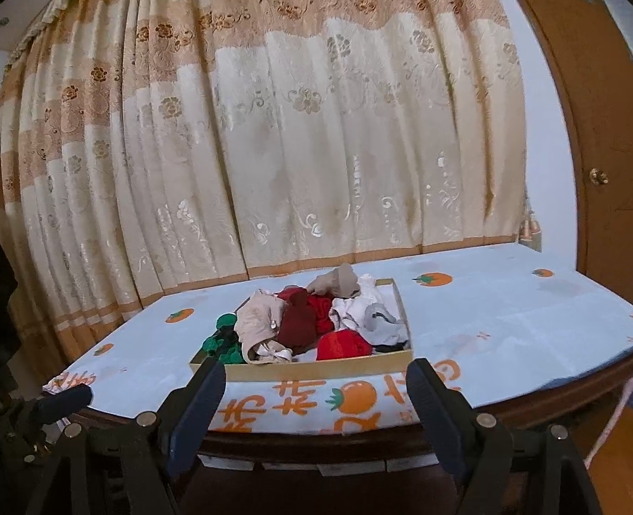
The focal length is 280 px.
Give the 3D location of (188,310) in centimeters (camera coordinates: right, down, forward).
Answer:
(-33.7, 13.4, 67.9)

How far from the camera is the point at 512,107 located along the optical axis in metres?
0.57

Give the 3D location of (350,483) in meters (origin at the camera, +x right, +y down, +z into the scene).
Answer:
(0.049, 0.309, 0.295)

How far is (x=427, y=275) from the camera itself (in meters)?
0.59

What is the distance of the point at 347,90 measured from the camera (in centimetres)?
63.9

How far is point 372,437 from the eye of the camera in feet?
0.74

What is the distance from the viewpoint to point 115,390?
345 millimetres

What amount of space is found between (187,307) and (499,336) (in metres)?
0.72

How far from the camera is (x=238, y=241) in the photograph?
0.82 metres

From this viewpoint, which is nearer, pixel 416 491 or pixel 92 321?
pixel 416 491

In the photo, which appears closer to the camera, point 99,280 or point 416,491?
point 416,491

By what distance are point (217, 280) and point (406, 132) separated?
70.7cm

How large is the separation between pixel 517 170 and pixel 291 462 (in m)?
0.85

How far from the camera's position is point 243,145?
0.72 meters

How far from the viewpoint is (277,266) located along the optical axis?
82.0 cm

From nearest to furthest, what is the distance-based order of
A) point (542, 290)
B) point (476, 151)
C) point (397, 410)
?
point (397, 410) < point (542, 290) < point (476, 151)

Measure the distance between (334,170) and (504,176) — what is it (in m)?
0.48
